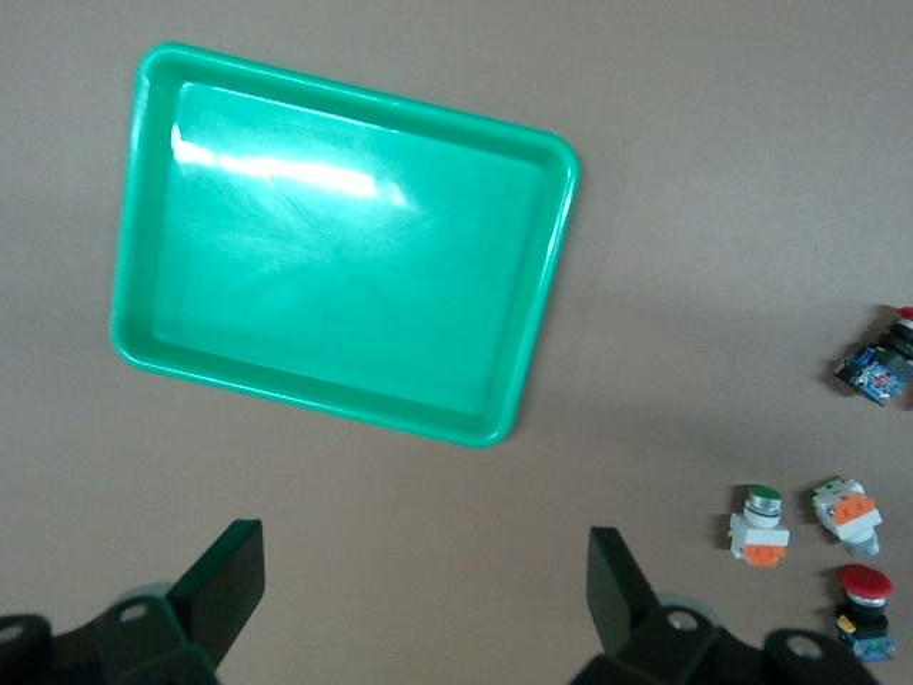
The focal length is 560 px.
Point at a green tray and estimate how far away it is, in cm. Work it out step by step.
Pixel: (340, 249)
Edge pixels: (126, 198), (545, 298)
Span in pixels = √((545 - 126)² + (298 - 198)²) = 431 px
True span ≈ 33.5 cm
Depth = focal length × true span / span in pixels = 560 × 33.5 / 431 = 43.5 cm
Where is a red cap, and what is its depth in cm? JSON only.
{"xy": [860, 581], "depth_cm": 48.8}
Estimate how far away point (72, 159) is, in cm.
44.1
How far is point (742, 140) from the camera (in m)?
0.427
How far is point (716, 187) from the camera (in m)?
0.435
